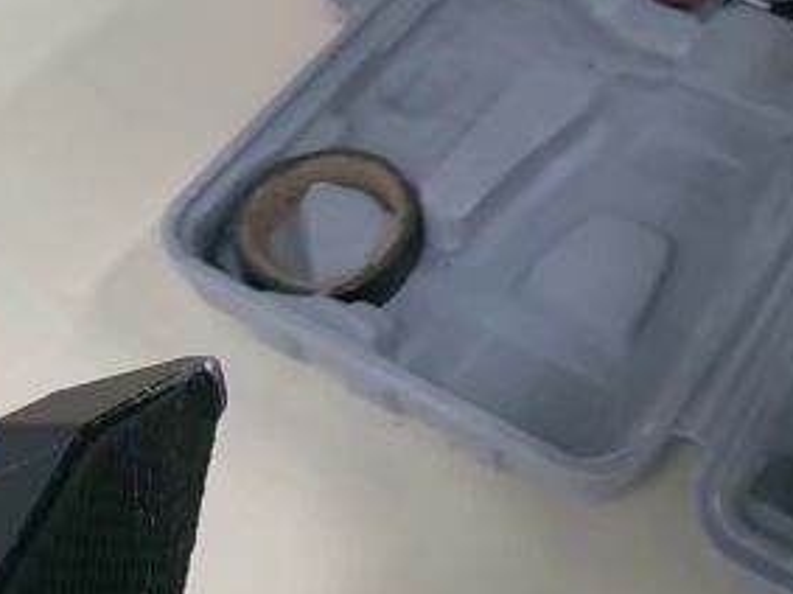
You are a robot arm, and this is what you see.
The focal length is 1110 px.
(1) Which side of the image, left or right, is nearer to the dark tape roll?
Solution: left
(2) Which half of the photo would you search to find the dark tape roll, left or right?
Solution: left
